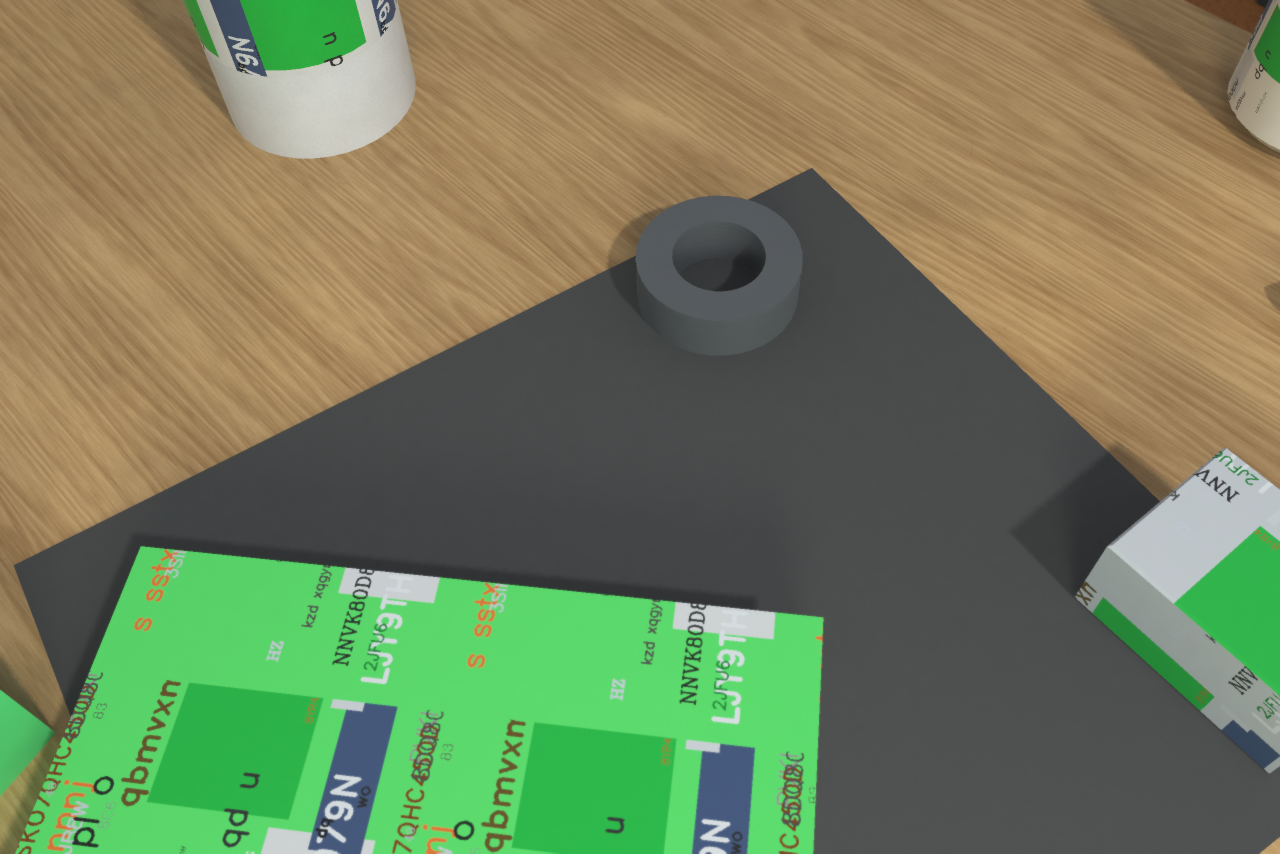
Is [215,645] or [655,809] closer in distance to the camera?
[655,809]

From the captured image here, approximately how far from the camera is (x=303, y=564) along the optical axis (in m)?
0.33

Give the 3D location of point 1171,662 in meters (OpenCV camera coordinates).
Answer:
(0.147, 0.065, 0.324)

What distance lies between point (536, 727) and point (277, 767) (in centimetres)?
6.5

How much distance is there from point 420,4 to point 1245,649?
409 millimetres

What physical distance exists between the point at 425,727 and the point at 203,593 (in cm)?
7.6

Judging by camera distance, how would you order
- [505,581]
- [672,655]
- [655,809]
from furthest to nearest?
[505,581]
[672,655]
[655,809]

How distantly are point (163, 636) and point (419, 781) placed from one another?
0.273 feet

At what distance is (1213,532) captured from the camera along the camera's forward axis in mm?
320

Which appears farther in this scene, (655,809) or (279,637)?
(279,637)

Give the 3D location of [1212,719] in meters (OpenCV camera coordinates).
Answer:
(0.158, 0.081, 0.323)

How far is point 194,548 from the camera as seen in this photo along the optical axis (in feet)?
1.19

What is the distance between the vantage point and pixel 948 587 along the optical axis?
1.147ft

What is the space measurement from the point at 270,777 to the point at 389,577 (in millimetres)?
60

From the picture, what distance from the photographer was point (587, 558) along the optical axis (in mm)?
358

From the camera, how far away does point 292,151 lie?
0.46 metres

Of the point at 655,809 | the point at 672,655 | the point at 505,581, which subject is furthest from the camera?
the point at 505,581

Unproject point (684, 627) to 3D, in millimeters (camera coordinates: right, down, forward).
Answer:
(12, 53, 312)

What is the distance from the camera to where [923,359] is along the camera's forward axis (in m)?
0.40

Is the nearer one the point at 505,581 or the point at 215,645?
the point at 215,645

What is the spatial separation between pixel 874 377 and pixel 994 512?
2.41 inches

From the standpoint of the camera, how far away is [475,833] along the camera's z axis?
0.28 m

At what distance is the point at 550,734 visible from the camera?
11.69 inches
